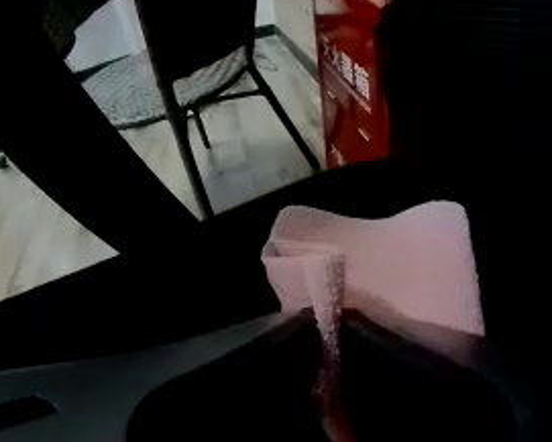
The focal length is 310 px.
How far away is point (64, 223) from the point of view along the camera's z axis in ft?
3.548

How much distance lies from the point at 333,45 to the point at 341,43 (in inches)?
1.95

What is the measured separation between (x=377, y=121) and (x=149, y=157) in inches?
43.75

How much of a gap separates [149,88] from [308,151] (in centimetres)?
48.4

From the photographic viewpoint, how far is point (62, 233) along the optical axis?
40.96 inches

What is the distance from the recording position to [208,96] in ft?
1.978

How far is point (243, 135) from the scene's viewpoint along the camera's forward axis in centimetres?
120.2

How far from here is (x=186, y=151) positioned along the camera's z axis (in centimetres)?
59.6

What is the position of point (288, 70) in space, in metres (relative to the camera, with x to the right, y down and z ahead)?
(0.052, -0.859, 1.619)

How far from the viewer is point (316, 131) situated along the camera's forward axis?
112.7 centimetres

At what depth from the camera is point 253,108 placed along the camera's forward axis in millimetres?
1333

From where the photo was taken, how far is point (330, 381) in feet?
0.382

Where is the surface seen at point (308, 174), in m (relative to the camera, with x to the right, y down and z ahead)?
(0.103, -0.148, 0.969)

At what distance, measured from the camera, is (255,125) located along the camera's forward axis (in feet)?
4.044

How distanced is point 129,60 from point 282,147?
579mm

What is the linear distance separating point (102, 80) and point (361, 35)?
69.4 cm

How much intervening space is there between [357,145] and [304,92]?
0.975 meters

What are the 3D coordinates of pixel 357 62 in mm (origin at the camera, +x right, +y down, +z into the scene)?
(112, -223, 381)
